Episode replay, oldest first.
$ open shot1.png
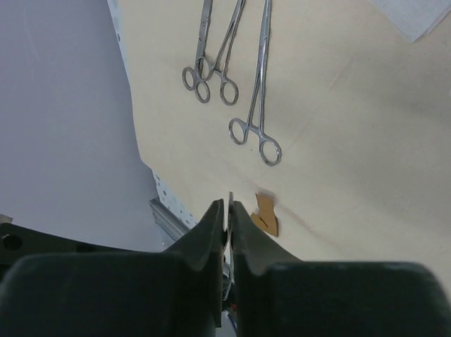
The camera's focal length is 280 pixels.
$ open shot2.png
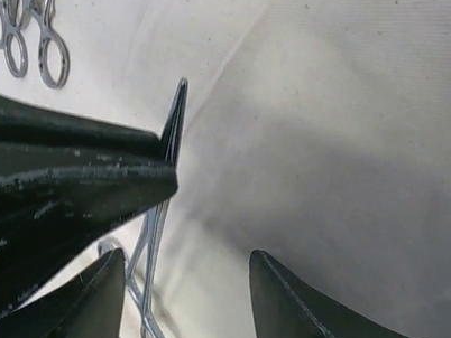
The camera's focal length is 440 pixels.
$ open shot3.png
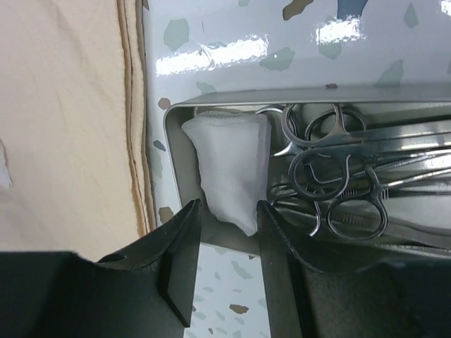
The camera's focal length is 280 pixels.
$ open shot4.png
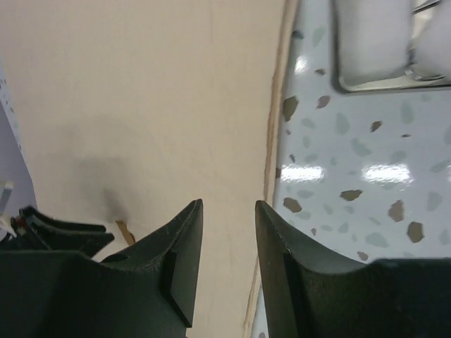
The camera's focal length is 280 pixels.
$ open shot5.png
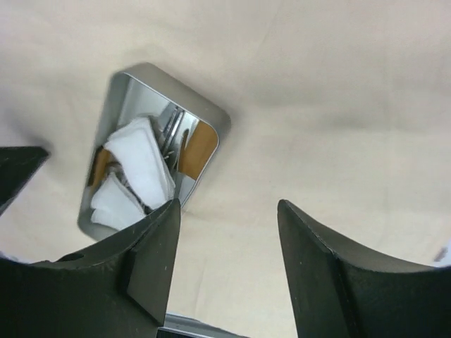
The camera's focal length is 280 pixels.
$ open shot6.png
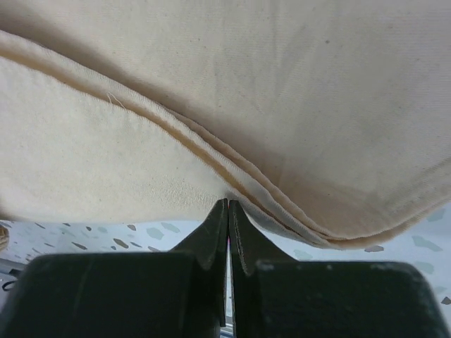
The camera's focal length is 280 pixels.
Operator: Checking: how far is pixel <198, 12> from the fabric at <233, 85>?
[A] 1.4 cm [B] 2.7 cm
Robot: [B]
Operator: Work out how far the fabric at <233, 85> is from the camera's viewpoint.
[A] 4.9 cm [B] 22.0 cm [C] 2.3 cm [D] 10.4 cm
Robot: [D]
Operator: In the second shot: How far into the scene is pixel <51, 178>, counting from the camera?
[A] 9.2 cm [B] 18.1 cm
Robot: [A]
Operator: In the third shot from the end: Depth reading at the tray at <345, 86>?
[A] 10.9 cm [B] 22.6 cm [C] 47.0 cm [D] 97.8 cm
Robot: [B]
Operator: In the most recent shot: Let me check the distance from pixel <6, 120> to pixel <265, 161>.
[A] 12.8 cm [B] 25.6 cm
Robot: [A]
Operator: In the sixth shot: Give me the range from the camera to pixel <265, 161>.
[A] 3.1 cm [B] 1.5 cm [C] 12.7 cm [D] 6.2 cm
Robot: [C]
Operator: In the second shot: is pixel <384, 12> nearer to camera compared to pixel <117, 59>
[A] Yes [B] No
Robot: [A]
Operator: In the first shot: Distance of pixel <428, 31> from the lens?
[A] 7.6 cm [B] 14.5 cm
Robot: [B]
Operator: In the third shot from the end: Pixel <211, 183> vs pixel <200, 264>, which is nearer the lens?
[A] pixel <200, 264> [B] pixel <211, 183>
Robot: [B]
